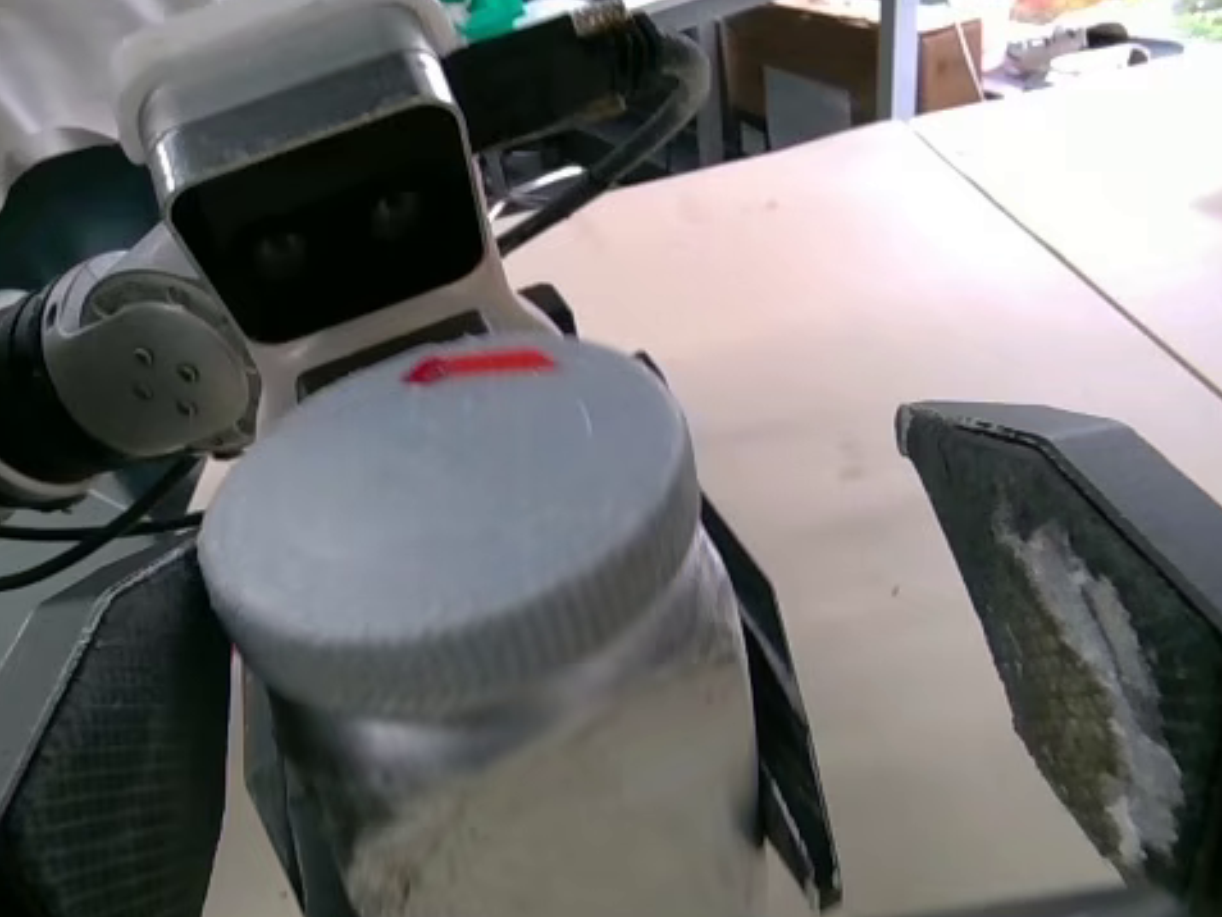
Estimate the grey lid's real width, not how big it looks in the image. Use a full sentence.
The physical width of the grey lid comes out to 4.5 cm.
How far from the camera would you say the grey lid is? Use a full sentence.
The camera is separated from the grey lid by 8.7 cm.
